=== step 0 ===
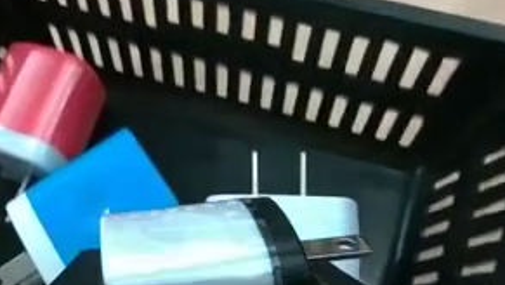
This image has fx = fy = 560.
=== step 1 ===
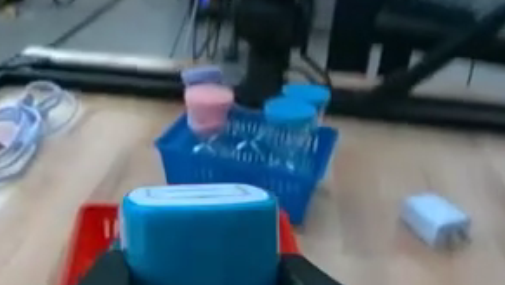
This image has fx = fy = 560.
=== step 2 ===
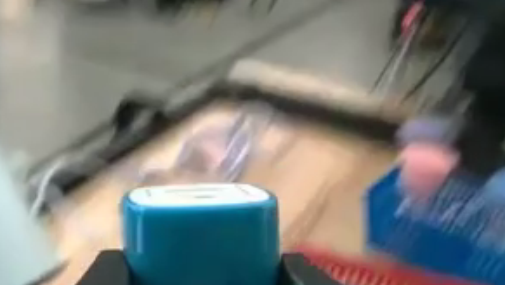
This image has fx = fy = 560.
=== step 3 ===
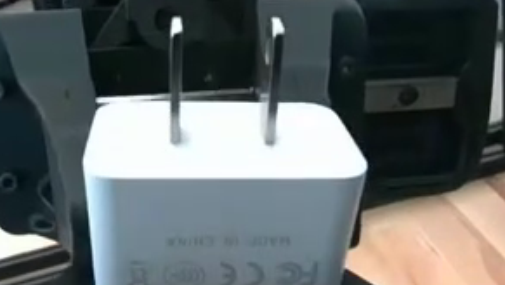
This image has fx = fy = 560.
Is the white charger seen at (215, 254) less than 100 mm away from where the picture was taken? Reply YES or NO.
YES
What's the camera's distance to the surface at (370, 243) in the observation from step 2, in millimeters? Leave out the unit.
539
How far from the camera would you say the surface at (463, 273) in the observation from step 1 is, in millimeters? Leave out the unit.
468
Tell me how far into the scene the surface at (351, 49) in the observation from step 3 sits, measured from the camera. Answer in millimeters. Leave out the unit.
142
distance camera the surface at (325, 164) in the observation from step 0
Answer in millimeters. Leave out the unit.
172
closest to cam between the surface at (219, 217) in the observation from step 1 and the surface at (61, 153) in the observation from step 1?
surface at (219, 217) in the observation from step 1
